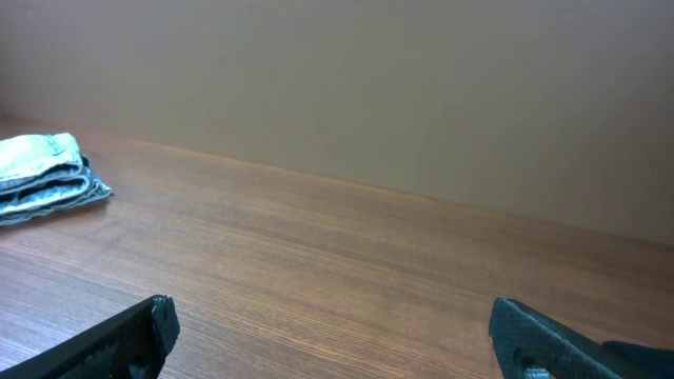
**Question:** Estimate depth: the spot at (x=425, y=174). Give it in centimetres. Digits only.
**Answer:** 59.8

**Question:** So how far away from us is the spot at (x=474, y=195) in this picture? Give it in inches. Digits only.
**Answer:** 23.1

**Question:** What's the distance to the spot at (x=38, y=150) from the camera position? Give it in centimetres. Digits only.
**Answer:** 52.9

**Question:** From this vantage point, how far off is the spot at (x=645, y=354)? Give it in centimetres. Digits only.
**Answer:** 33.2

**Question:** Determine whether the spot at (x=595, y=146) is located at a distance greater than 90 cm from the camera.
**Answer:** no

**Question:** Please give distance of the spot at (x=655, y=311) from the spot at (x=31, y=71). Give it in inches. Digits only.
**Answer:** 46.9

